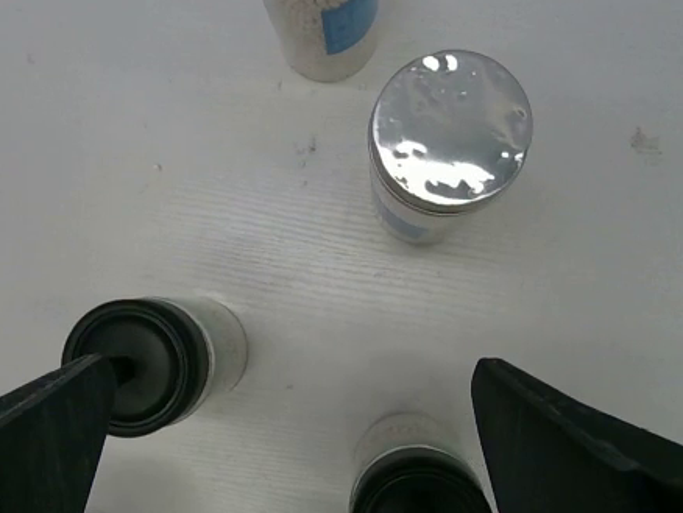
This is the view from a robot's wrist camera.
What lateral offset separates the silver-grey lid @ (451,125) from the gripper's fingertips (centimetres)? right by 5.3 centimetres
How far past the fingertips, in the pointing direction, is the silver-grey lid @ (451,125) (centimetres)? roughly 10.1 centimetres
